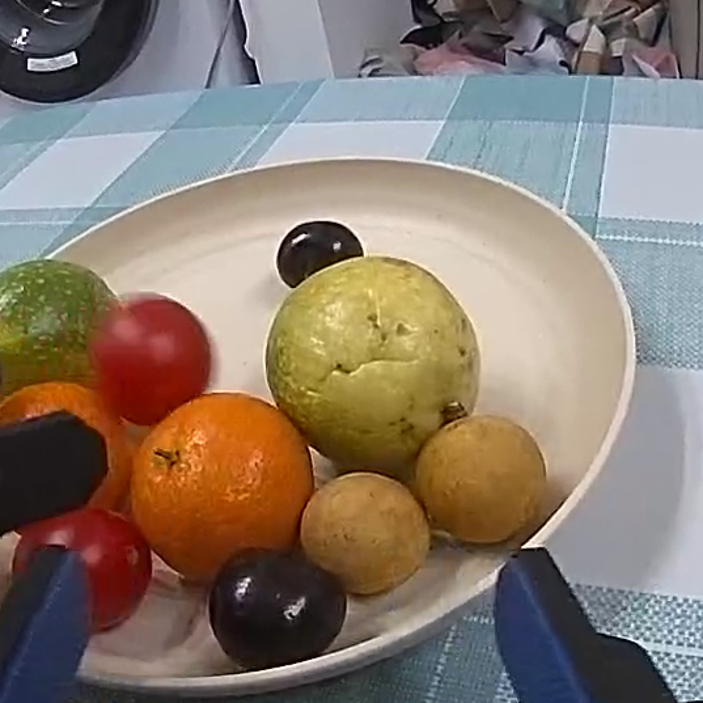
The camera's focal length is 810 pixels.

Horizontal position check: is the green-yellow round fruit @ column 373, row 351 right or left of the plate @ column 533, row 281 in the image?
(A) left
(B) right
A
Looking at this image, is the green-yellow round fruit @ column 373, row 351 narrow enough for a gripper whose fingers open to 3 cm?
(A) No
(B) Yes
A
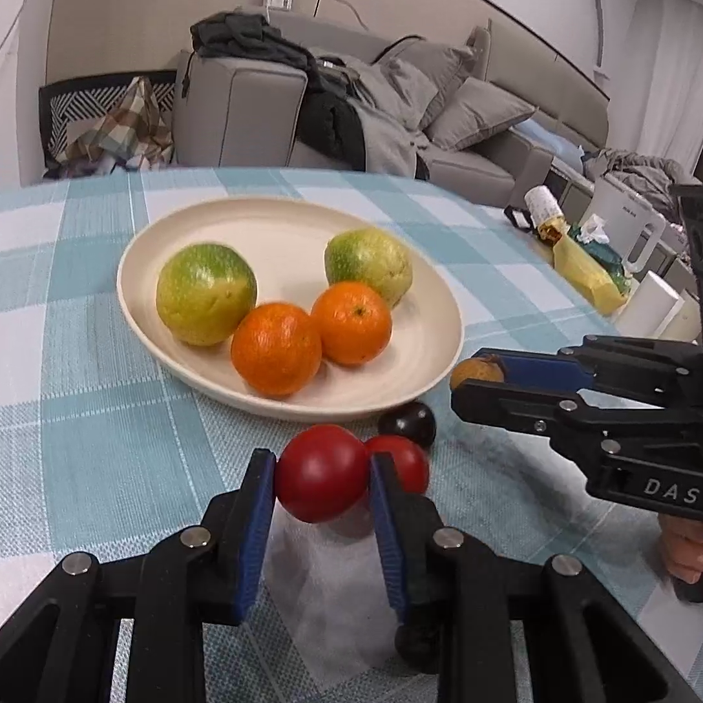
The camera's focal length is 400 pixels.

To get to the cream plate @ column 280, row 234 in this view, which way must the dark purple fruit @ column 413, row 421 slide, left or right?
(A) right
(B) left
B
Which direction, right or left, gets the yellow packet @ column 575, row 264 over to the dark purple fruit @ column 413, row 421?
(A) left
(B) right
A
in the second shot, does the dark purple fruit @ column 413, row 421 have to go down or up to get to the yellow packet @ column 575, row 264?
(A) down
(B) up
B
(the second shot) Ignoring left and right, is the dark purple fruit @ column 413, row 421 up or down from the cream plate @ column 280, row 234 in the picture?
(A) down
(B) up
A
